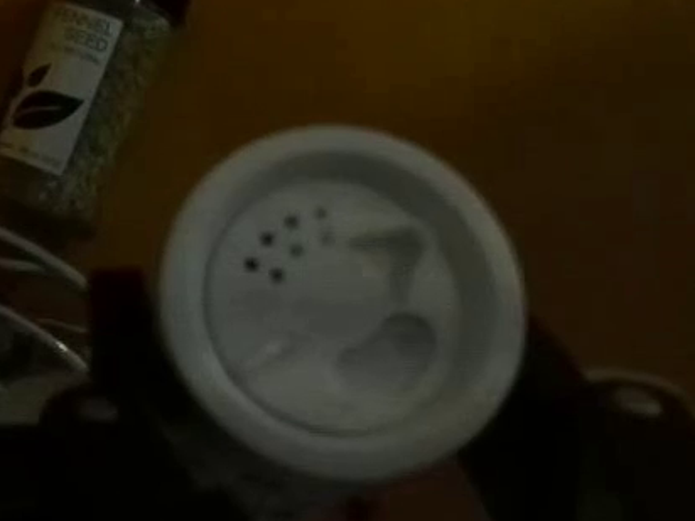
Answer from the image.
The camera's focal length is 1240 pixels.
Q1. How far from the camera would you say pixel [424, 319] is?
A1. Around 14.5 centimeters.

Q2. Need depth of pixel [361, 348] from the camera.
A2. Approximately 14.2 centimeters.

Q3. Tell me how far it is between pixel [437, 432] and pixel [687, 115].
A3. The distance is about 29.6 centimeters.

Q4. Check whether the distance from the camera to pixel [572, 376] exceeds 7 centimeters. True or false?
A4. True.

